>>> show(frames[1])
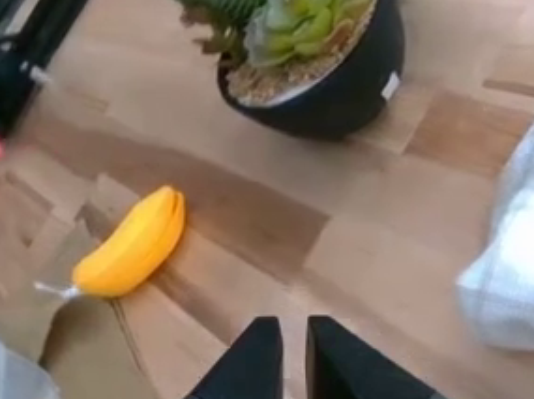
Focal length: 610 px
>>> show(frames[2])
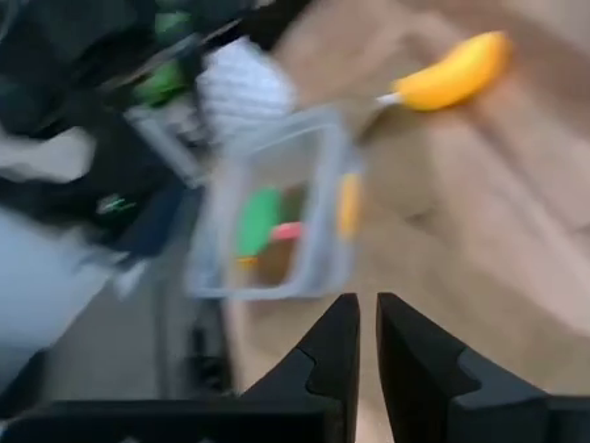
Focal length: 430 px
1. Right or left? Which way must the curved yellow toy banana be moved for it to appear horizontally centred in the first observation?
right
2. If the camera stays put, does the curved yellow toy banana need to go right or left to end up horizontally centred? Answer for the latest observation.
left
